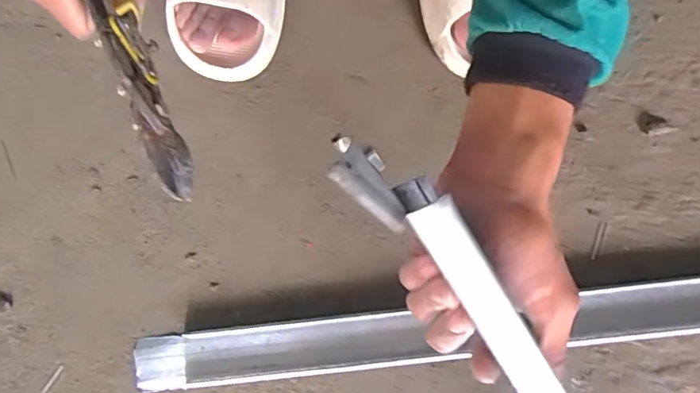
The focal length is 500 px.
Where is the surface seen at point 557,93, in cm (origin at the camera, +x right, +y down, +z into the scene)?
(10.2, -5.1, 26.2)

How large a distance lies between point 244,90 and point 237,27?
0.07 meters

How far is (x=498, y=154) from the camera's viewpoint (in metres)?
0.26

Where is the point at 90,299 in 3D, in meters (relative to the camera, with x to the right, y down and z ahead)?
(-0.250, 0.100, 0.459)

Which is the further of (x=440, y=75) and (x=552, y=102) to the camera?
(x=440, y=75)

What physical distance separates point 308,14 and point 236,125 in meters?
0.14

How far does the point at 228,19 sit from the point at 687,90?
1.544 ft

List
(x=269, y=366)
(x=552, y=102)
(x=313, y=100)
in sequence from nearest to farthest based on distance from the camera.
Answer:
(x=552, y=102) < (x=269, y=366) < (x=313, y=100)

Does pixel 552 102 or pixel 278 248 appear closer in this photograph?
pixel 552 102

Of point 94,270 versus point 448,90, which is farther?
point 448,90

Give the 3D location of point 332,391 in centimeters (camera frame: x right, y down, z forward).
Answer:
(-1.8, 18.2, 47.0)

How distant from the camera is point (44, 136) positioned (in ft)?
1.54

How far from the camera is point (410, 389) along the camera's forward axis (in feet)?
1.57

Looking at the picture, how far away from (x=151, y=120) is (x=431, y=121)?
0.983ft

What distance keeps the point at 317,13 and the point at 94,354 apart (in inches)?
15.88

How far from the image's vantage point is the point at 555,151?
261mm

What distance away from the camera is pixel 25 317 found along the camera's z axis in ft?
1.48

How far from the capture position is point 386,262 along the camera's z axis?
484mm

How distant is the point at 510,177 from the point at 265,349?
29.7 cm

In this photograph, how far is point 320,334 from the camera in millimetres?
472

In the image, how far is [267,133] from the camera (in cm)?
50.2

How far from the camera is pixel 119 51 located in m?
0.28

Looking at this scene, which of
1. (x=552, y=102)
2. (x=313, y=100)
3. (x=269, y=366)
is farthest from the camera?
(x=313, y=100)
